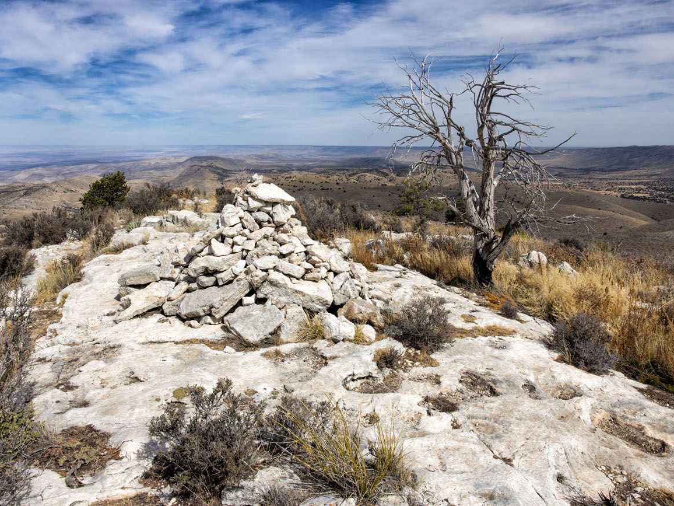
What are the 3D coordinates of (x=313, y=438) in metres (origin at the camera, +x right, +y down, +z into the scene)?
(-0.19, 1.47, 2.77)

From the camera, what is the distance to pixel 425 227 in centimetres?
1216

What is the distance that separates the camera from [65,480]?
98.1 inches

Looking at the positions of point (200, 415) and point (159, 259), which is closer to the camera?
point (200, 415)

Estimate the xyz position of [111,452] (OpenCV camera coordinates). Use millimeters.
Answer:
(-1887, 1663, 2828)

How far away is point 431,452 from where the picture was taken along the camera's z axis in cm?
301

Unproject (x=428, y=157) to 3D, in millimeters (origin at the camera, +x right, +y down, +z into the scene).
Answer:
(2267, -2363, 8815)

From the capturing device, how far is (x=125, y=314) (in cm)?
560

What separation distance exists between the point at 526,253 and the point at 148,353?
949 cm

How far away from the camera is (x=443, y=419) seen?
3436 mm

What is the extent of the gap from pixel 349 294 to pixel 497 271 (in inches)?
161

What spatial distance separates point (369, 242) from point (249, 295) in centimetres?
497

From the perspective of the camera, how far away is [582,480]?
110 inches

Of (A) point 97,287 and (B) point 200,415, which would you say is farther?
(A) point 97,287

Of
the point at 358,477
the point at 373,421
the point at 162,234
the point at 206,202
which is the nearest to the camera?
the point at 358,477

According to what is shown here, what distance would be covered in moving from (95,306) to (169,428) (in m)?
4.40

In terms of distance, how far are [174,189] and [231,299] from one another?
17.3 metres

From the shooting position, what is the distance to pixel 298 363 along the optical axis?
4.43 meters

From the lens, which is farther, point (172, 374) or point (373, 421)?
point (172, 374)

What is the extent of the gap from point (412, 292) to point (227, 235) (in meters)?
3.67

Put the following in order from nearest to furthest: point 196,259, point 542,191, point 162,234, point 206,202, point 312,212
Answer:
point 196,259
point 542,191
point 162,234
point 312,212
point 206,202

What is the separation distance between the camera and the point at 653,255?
1205 cm

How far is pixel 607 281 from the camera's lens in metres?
6.85
